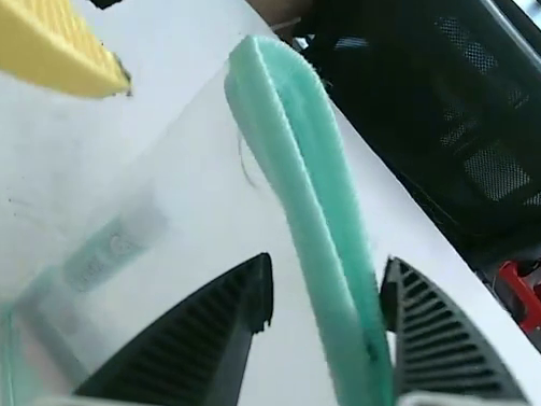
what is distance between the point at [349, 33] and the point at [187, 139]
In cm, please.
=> 41.3 centimetres
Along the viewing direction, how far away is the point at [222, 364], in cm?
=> 9.7 centimetres
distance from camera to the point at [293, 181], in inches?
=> 4.9 inches
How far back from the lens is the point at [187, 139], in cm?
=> 37.8 centimetres
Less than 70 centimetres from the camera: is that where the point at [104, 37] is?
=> yes
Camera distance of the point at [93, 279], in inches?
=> 11.4 inches
